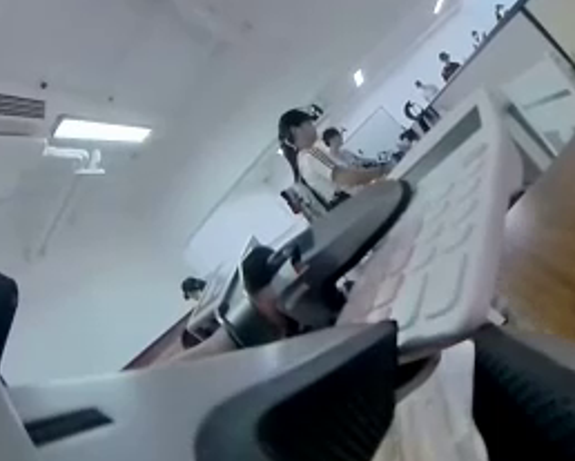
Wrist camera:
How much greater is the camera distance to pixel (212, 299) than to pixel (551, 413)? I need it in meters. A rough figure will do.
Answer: It's 0.20 m deeper.
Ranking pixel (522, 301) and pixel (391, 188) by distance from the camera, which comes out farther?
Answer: It's pixel (522, 301).
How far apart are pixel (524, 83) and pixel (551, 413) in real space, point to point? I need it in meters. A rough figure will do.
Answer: I'd say 1.08 m.
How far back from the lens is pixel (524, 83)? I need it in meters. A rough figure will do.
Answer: Somewhere near 0.77 m.
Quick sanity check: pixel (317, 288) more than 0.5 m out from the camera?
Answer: No
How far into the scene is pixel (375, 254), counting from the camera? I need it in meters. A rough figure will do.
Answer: About 0.19 m from the camera.
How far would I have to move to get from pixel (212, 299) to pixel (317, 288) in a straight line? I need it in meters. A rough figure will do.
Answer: Around 0.09 m, point to point.
